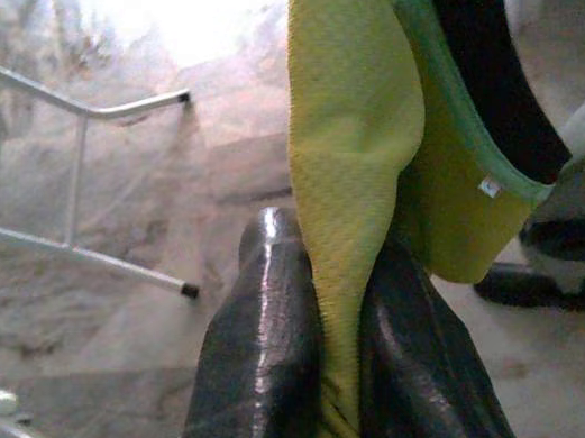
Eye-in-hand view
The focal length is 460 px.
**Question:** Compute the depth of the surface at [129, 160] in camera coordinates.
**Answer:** About 103.5cm.

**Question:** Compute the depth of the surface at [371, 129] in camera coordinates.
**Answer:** About 6.6cm.

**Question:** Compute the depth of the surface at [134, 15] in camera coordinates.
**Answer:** About 126.5cm.

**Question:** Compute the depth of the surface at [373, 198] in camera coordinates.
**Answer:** About 6.3cm.

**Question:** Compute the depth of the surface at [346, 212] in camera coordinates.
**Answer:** About 6.2cm.

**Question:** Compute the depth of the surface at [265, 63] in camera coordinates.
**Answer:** About 106.4cm.

